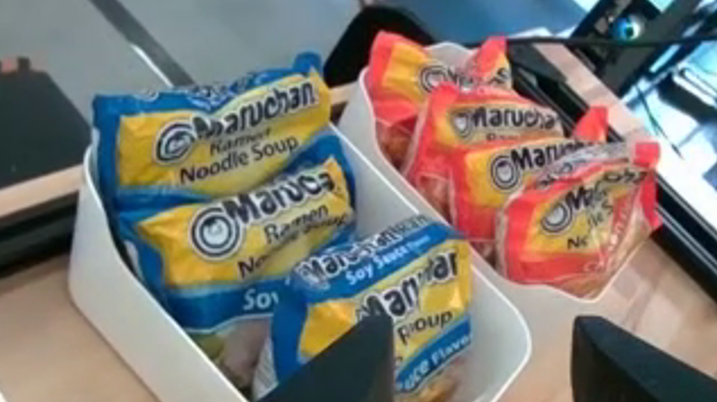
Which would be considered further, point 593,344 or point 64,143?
point 64,143

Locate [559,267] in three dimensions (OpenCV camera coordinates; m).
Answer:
(0.115, 0.038, 0.407)

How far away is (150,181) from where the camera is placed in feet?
1.03

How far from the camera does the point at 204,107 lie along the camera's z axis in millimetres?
327

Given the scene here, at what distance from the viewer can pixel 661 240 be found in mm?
653

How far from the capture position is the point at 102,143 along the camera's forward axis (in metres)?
0.30

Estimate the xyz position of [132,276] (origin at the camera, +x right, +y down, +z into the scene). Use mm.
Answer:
(-91, 31, 306)

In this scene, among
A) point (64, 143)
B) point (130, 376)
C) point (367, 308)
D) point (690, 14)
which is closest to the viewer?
point (367, 308)

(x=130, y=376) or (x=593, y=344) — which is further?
(x=130, y=376)

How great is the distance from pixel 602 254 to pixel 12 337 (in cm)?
31.1

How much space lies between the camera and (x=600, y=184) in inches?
16.61

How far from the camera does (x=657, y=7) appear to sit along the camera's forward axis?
7.506 ft

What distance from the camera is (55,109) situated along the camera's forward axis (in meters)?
1.52

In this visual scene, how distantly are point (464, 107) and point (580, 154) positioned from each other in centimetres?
7.8

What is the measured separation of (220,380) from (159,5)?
182.9 centimetres

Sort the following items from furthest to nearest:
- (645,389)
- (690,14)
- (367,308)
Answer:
(690,14) → (367,308) → (645,389)

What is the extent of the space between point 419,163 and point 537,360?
0.16m

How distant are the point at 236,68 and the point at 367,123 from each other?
1.57m

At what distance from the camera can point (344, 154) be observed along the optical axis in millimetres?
388

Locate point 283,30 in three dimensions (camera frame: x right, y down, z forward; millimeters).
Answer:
(-213, -497, 2183)

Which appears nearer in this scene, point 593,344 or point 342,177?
point 593,344

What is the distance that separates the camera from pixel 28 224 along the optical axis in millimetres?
346

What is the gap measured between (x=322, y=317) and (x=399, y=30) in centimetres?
36.1
